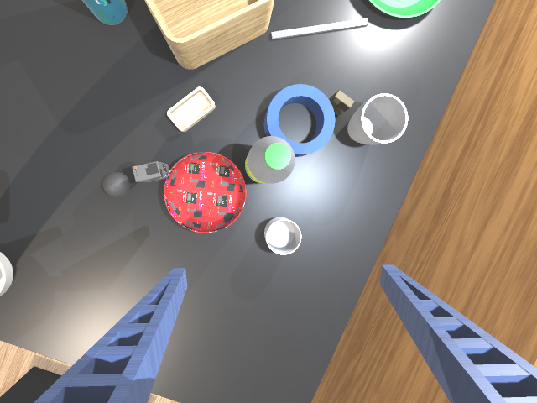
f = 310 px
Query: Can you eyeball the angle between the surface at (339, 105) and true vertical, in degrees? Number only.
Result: 1
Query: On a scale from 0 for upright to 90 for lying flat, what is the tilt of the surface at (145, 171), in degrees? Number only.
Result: 90
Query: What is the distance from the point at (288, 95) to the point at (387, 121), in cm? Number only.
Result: 17.5
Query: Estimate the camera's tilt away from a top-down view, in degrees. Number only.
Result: 7
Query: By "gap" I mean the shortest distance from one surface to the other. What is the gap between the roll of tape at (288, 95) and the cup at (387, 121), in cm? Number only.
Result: 2.9
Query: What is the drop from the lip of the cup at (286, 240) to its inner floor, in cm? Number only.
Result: 4.4
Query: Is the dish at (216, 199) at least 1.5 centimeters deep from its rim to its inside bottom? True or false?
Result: True
